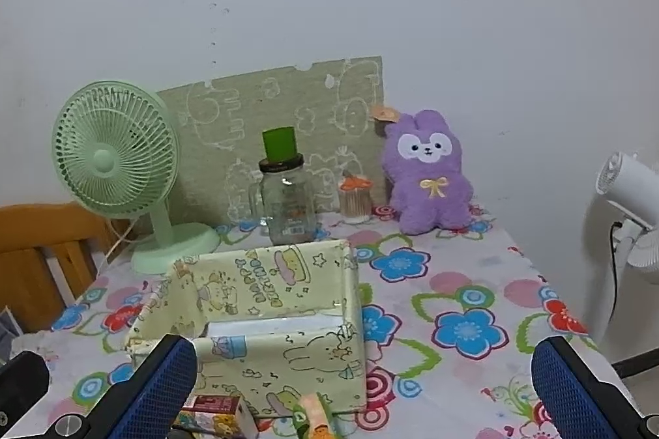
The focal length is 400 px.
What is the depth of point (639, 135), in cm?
74.7
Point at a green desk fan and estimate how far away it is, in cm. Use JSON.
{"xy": [115, 141], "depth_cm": 47.1}
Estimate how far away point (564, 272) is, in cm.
86.9
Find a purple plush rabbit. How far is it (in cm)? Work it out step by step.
Location: (424, 152)
Edge pixels: (391, 179), (461, 165)
Apparent span = √((461 − 391)² + (179 − 165)²) = 71 px
Physical span ≈ 11.9 cm
Distance from the camera = focal length × physical span ÷ apparent span = 400 × 11.9 ÷ 71 = 67.0 cm
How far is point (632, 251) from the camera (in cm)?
66.7
